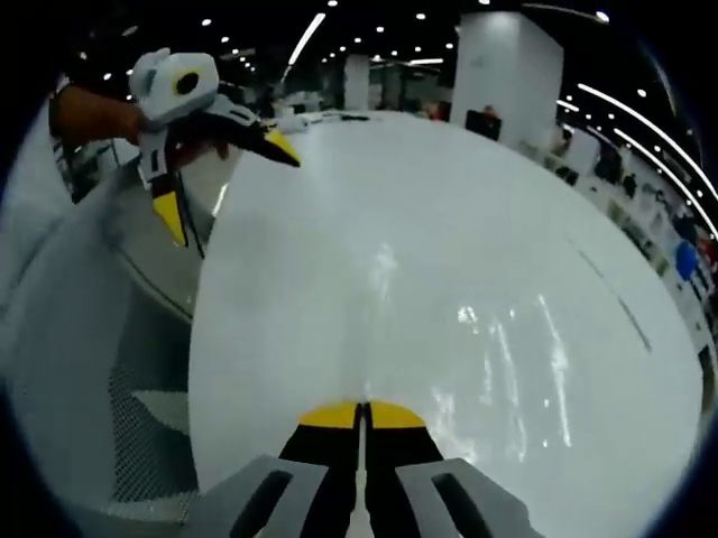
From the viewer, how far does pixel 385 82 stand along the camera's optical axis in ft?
10.135

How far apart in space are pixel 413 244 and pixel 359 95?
4.624 m

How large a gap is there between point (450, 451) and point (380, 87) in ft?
15.712

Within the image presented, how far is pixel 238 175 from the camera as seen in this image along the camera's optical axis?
0.418 meters

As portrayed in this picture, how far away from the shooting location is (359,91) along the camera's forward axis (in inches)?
129.22

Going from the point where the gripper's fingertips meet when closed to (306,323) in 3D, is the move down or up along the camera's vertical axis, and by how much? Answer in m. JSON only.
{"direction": "up", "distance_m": 0.024}

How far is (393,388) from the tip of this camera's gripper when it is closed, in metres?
0.032

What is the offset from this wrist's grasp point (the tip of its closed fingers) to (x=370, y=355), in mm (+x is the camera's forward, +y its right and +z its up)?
(42, -3, 3)

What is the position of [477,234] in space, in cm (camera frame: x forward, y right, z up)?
(29.1, 16.0, 6.9)

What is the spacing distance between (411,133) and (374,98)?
3.910 m

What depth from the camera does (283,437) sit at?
0.418 ft

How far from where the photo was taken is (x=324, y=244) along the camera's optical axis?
0.848 ft

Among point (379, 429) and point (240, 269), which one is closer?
point (379, 429)

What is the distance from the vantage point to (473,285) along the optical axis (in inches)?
8.96

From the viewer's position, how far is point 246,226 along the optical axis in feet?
0.926

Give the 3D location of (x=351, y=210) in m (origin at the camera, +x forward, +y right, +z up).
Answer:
(0.311, -0.011, 0.102)

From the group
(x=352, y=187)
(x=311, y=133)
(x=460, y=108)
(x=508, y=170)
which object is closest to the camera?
(x=352, y=187)

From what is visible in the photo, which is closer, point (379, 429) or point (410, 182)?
point (379, 429)

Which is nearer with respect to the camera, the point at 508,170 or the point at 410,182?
the point at 410,182

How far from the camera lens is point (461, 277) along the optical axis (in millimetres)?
235

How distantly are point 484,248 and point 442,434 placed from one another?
23.0 centimetres

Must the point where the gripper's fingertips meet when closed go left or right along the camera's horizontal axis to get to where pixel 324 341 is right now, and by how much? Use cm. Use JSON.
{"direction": "left", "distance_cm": 3.9}

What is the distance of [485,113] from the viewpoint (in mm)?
1815

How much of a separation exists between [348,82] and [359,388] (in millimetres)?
4801

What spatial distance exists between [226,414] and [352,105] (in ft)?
15.897

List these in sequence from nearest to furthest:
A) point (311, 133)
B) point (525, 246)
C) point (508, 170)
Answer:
point (525, 246) < point (508, 170) < point (311, 133)

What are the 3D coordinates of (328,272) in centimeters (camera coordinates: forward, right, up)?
(22.9, -3.1, 1.2)
